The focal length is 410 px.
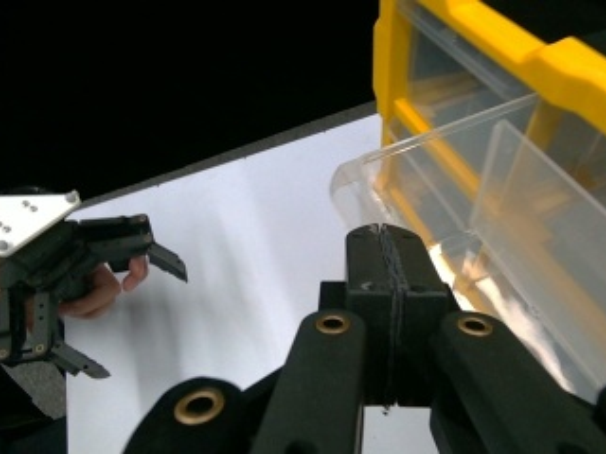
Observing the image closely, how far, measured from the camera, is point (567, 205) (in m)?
0.149

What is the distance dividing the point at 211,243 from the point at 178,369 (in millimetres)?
155

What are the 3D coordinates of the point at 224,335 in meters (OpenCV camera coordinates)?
(-0.081, 0.114, 0.441)

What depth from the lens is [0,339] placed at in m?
0.312

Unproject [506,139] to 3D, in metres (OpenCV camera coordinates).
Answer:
(0.087, -0.037, 0.168)

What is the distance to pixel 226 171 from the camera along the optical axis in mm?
589

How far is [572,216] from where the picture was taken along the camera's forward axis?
0.487 ft

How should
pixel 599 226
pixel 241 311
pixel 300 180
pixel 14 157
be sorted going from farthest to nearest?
pixel 14 157 > pixel 300 180 > pixel 241 311 > pixel 599 226

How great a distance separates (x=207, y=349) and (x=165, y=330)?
0.054 metres

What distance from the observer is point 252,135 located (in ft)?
3.829

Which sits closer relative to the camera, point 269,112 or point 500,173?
point 500,173

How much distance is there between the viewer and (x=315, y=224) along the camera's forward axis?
0.515 meters

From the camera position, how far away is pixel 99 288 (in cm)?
40.5

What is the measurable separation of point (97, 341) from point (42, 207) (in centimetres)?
20.1

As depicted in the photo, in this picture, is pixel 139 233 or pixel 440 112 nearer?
pixel 440 112

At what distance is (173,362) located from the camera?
430 mm

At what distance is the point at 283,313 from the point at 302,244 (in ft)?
0.295

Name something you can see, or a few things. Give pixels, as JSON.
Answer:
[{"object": "drawer", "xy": [544, 246]}]
